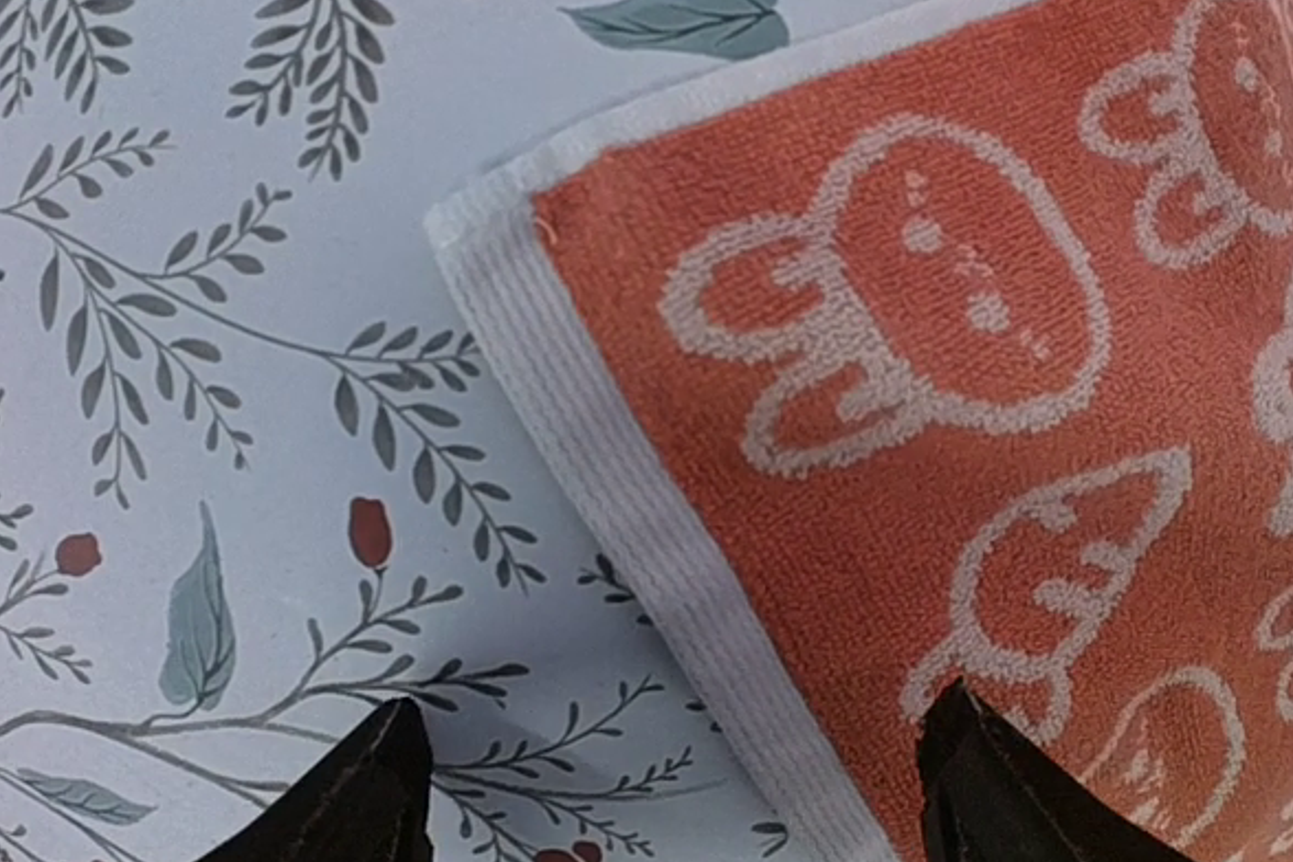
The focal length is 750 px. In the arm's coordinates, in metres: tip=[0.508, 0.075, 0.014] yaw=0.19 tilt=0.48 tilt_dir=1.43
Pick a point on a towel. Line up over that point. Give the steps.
Towel: pixel (931, 337)
Going straight down, the gripper lands at: (669, 713)
Error right in the image: about 0.038 m
Error up in the image: about 0.053 m
Image right, in the arm's axes = (cos(yaw), sin(yaw)) = (cos(0.19), sin(0.19)) = (0.982, 0.189)
Image up, in the arm's axes = (-sin(yaw), cos(yaw)) = (-0.189, 0.982)
Move = error right * image right + error up * image up = 0.038 * (0.982, 0.189) + 0.053 * (-0.189, 0.982) = (0.027, 0.059) m
Target = tip + move = (0.508, 0.075) + (0.027, 0.059) = (0.535, 0.134) m
Length of the move = sqrt(0.027^2 + 0.059^2) = 0.065 m
Lined up already (within 0.02 m)? 0.065 >= 0.02, so no
